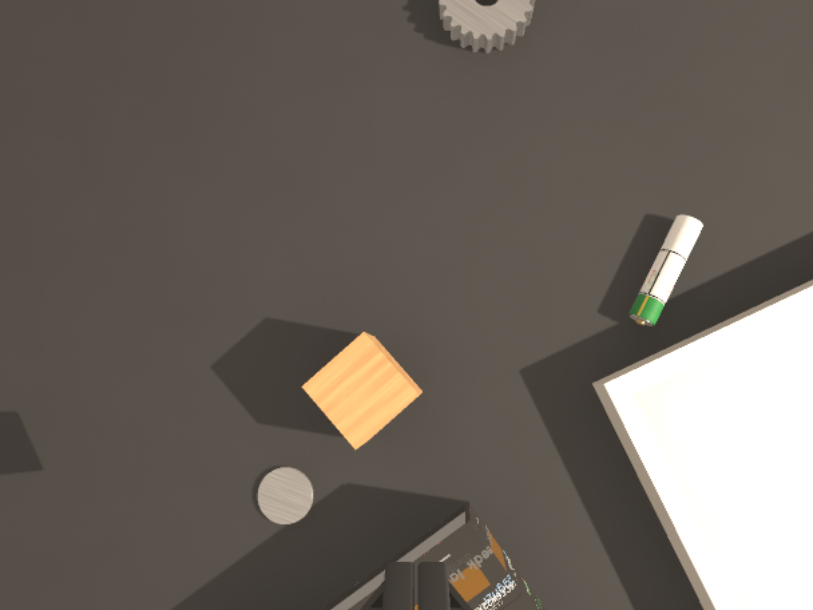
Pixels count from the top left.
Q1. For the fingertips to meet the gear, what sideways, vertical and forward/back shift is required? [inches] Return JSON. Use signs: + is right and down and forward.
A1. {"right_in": 1.1, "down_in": -5.8, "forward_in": 6.1}

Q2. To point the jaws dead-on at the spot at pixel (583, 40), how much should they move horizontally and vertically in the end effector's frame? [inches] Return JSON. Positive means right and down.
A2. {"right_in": 2.7, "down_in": -5.5}

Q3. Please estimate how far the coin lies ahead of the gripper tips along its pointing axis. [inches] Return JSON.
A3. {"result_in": 4.1}

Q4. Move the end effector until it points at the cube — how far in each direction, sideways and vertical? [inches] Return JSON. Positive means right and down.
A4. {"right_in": -0.8, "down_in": -0.6}

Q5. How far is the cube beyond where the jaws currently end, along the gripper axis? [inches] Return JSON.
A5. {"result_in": 3.5}

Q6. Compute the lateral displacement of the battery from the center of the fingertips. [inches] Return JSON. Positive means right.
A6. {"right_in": 3.8}

